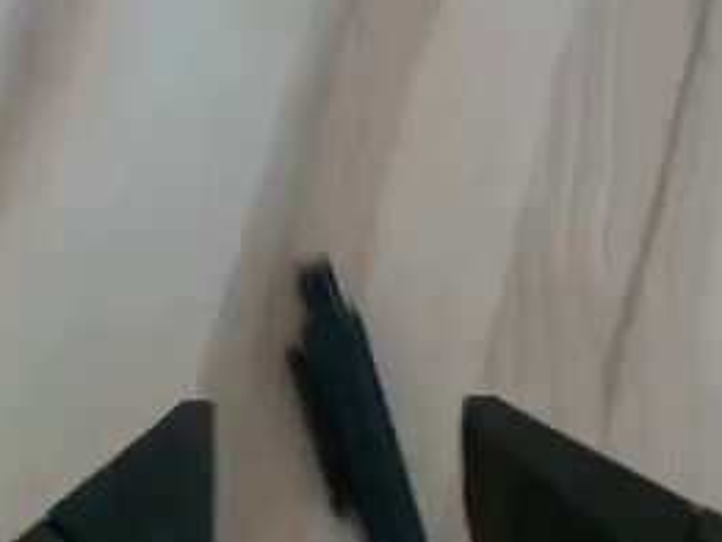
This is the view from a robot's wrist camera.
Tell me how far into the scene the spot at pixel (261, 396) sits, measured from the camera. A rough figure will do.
Around 14 centimetres.
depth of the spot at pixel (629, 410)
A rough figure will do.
It's 16 centimetres away.
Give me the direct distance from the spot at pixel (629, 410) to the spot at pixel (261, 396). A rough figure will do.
Roughly 6 centimetres in a straight line.
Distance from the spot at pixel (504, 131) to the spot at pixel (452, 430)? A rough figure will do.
5 centimetres or so.
